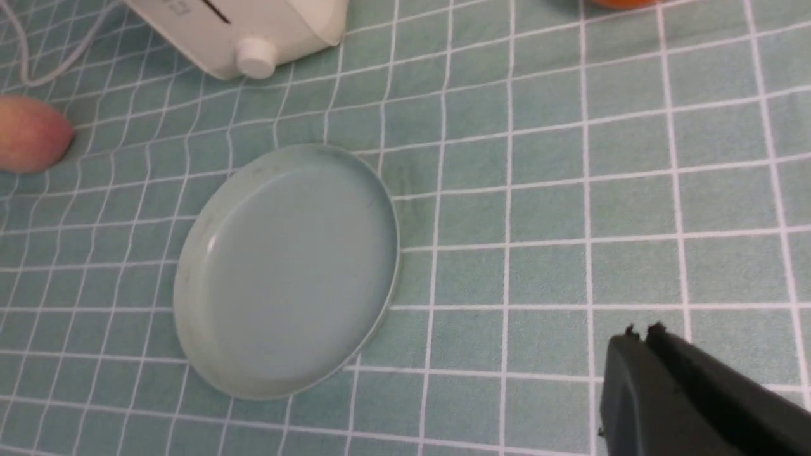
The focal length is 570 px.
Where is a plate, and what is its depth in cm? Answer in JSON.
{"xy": [285, 273], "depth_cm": 41.9}
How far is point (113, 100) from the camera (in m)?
0.599
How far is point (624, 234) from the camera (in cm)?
33.0
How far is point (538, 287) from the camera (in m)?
0.341
